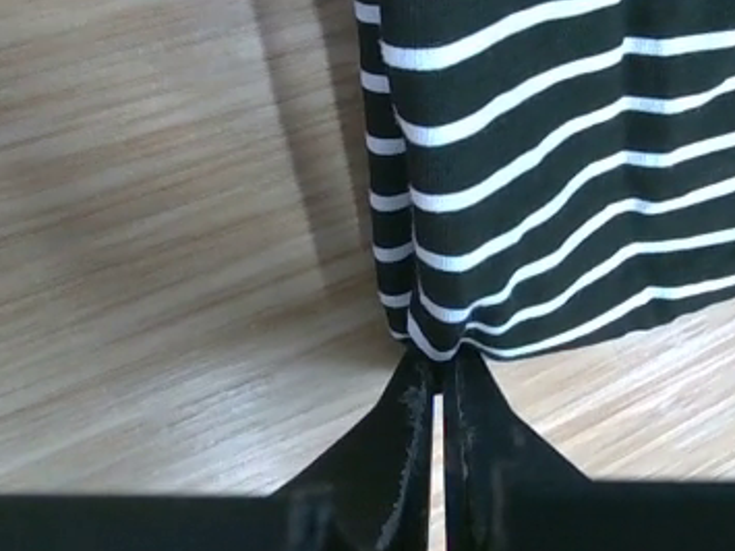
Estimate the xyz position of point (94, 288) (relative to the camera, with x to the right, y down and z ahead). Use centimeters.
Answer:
(-3.8, 0.2, 11.9)

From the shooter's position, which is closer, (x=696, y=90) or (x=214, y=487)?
(x=696, y=90)

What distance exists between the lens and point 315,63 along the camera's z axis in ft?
0.378

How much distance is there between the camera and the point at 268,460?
15.0 cm

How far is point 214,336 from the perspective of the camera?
131 millimetres

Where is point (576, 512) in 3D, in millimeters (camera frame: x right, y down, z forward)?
(9, 10, 33)

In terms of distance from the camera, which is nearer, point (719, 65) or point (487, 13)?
point (487, 13)

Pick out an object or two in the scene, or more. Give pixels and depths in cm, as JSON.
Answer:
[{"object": "striped cloth", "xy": [709, 69], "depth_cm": 12.3}]

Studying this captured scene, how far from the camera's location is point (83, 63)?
0.103 meters

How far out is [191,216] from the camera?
11.9 centimetres

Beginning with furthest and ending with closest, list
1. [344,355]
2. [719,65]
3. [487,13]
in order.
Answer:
[344,355]
[719,65]
[487,13]

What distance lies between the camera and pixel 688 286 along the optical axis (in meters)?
0.151

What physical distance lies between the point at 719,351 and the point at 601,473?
1.70 inches

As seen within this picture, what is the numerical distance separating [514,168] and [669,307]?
5.7 cm

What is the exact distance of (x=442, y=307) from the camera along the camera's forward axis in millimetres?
126

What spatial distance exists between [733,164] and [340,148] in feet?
0.226

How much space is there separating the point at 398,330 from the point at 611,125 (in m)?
0.050

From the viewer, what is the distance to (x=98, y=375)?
126 millimetres
